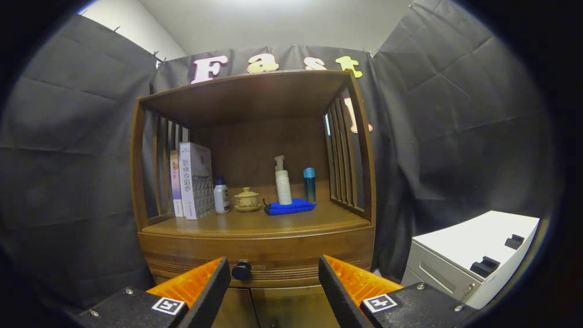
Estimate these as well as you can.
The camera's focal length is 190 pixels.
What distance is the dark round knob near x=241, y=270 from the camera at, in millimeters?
Close to 285 millimeters.
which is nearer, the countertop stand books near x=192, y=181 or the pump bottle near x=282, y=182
The countertop stand books sits closer.
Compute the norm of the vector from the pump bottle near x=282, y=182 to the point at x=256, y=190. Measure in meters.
0.133 meters
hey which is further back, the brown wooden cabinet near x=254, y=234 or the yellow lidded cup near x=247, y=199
My answer is the yellow lidded cup.
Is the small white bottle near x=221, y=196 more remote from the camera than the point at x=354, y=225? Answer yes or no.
yes
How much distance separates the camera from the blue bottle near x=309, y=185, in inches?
Maybe 24.0 inches.
